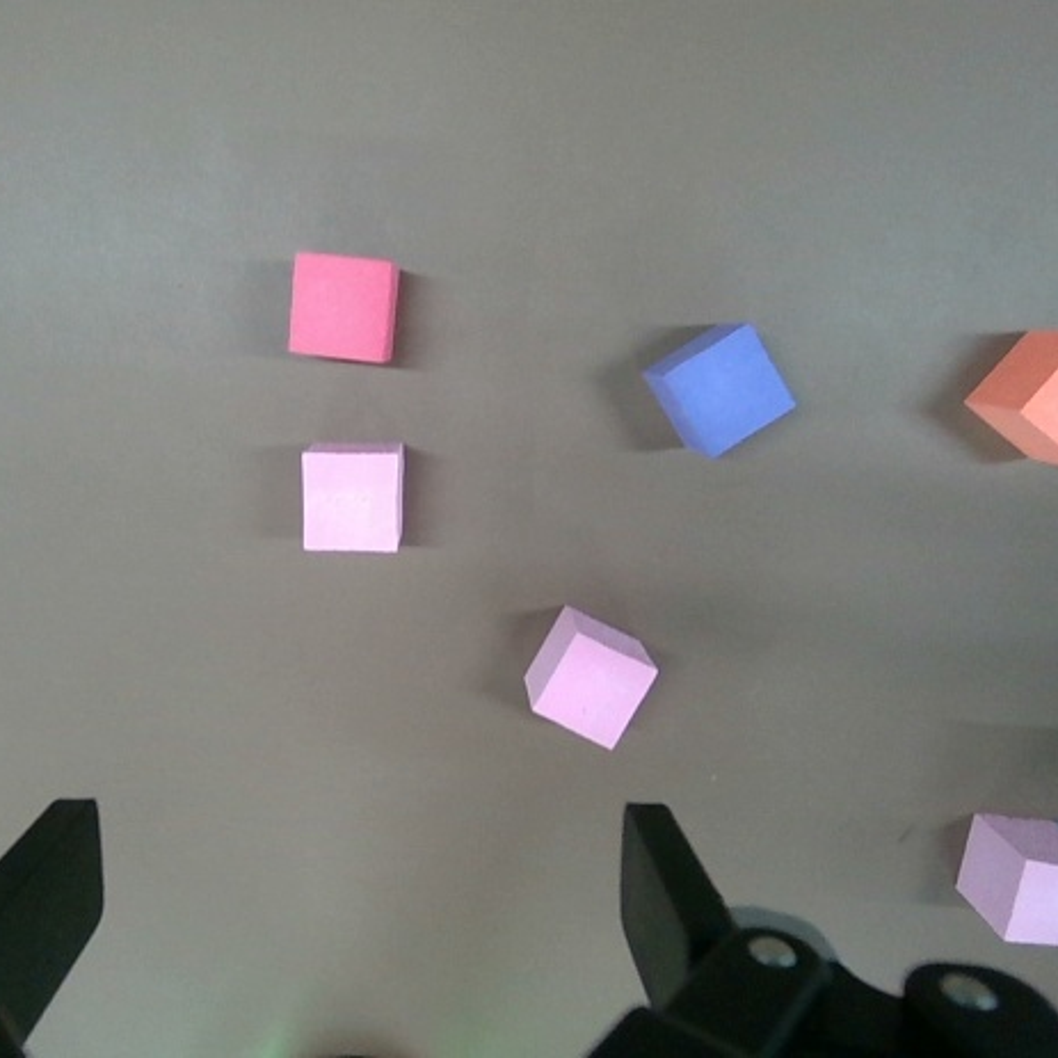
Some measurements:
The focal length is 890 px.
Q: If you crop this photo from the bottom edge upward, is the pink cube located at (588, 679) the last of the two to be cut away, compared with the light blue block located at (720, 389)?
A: no
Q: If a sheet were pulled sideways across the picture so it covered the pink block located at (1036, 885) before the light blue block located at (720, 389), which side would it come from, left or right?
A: right
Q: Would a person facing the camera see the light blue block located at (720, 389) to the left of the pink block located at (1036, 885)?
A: no
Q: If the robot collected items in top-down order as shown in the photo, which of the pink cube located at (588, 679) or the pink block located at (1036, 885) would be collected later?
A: the pink block
